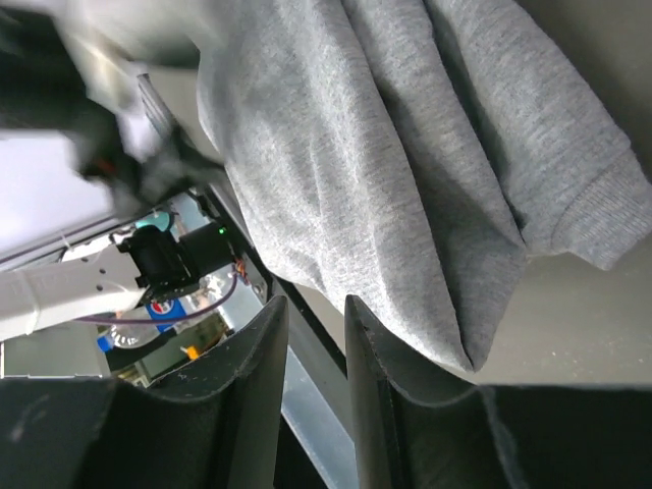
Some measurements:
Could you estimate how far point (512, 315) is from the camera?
18.1cm.
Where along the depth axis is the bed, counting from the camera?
Not in view.
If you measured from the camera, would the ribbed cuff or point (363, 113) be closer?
The ribbed cuff.
